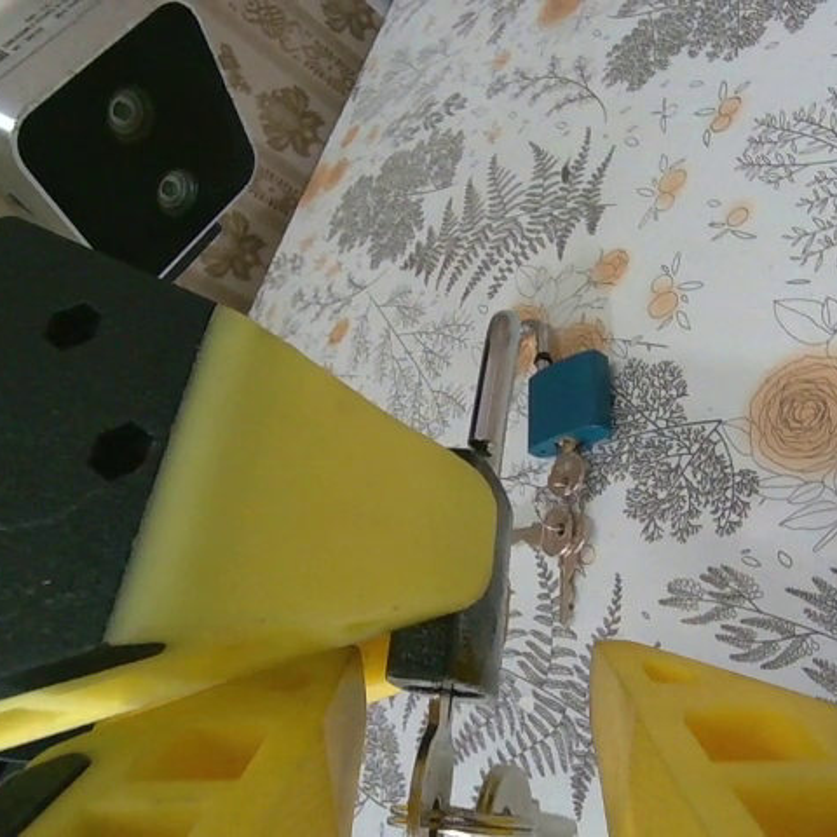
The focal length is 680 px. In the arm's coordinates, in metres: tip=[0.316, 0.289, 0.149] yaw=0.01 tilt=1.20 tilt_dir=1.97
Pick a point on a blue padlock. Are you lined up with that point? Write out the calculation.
Blue padlock: at (571, 391)
Spot straight below the gripper: (477, 677)
Gap right in the image: about -0.054 m (as if seen from straight overhead; perspective puts the point's pixel right of the landing spot)
Gap up in the image: about 0.137 m
Image right, in the arm's axes = (cos(yaw), sin(yaw)) = (cos(0.01), sin(0.01)) = (1.000, 0.010)
Image up, in the arm's axes = (-sin(yaw), cos(yaw)) = (-0.010, 1.000)
Move = gap right * image right + gap up * image up = -0.054 * (1.000, 0.010) + 0.137 * (-0.010, 1.000) = (-0.055, 0.136) m
Goal = tip + move = (0.316, 0.289) + (-0.055, 0.136) = (0.261, 0.425) m
Distance to move = sqrt((-0.055)^2 + 0.136^2) = 0.147 m
Lined up (within 0.02 m)? 0.147 >= 0.02, so no
